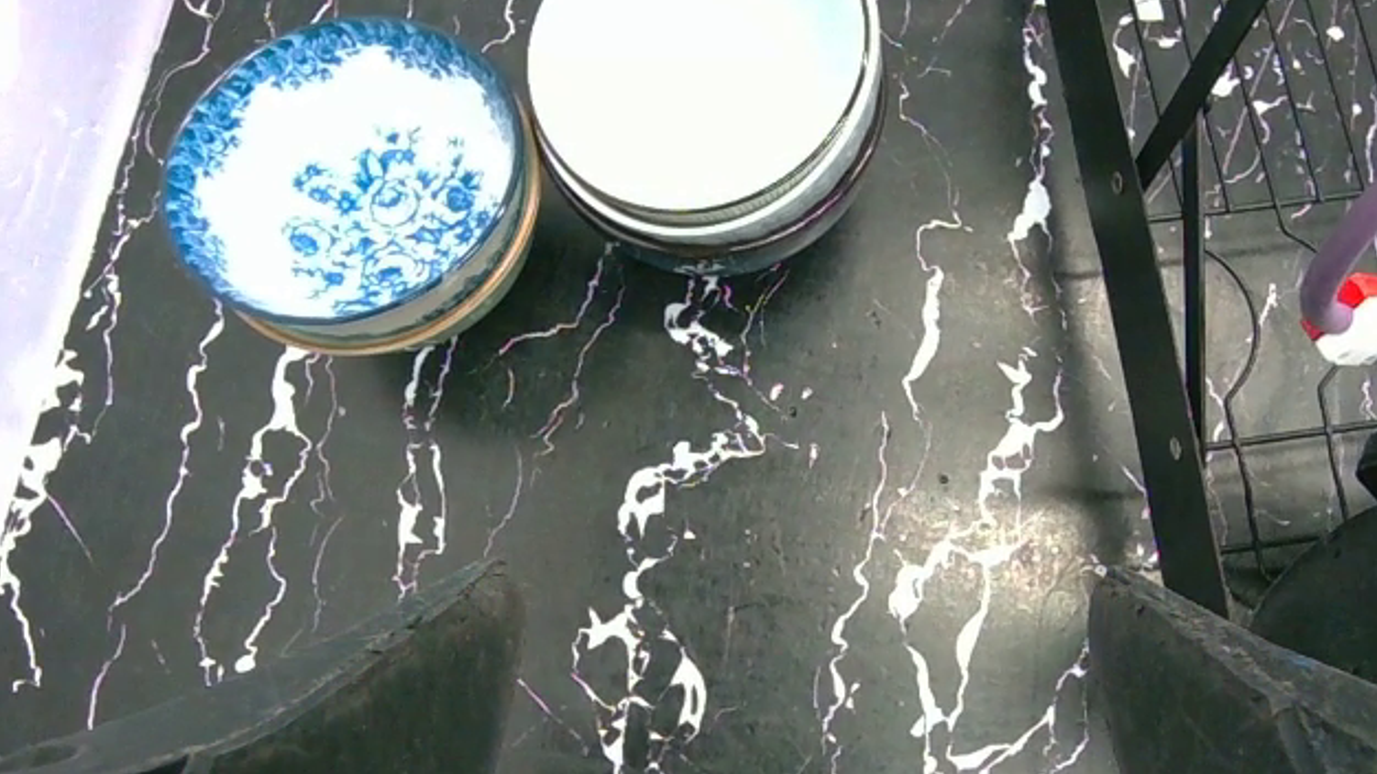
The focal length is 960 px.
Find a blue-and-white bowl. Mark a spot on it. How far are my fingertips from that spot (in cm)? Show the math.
Where the fingertips would meet: pixel (803, 584), depth ≈ 14.9 cm
Blue-and-white bowl: pixel (353, 159), depth ≈ 34.6 cm
Forward = object depth − fingertip depth = 34.6 − 14.9 = 19.7 cm
Right of the fingertips ≈ -16.8 cm
Down from the fingertips ≈ -13.2 cm
Distance = √(forward² + right² + down²) = √(19.7² + (-16.8)² + (-13.2)²) = 29.1 cm
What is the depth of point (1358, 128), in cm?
39.0
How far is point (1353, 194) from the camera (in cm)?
37.6
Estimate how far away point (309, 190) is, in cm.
34.3
